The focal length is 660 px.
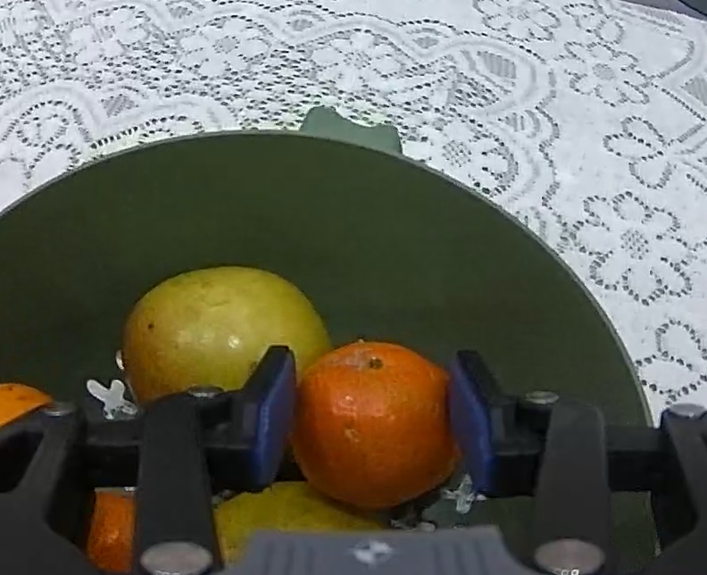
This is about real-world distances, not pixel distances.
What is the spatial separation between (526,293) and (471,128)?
0.17 m

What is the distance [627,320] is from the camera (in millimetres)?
272

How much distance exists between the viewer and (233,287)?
0.645ft

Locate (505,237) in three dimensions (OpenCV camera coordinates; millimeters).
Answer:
(44, -14, 190)

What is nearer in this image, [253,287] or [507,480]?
[507,480]

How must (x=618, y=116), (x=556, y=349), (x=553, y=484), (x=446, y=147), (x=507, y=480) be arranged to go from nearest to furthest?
(x=553, y=484)
(x=507, y=480)
(x=556, y=349)
(x=446, y=147)
(x=618, y=116)

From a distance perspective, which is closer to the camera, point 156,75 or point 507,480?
point 507,480

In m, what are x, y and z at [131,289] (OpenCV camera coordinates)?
(-0.074, 0.002, 0.215)

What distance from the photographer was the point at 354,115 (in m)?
0.33

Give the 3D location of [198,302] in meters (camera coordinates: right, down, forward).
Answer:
(-0.045, 0.005, 0.193)

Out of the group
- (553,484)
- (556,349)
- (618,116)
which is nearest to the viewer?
(553,484)

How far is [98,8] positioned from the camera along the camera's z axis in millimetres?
378

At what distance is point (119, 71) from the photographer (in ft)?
1.11

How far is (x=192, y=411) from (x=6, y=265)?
0.12 m

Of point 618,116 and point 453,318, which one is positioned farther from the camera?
point 618,116

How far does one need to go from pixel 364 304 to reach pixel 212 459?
126mm

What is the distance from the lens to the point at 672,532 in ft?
0.24

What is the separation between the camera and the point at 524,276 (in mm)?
189

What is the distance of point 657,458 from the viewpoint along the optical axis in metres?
0.09

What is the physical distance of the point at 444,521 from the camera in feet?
0.69

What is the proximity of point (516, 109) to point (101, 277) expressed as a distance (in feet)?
0.79

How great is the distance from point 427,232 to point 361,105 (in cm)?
15.8

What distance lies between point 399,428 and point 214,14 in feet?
1.06
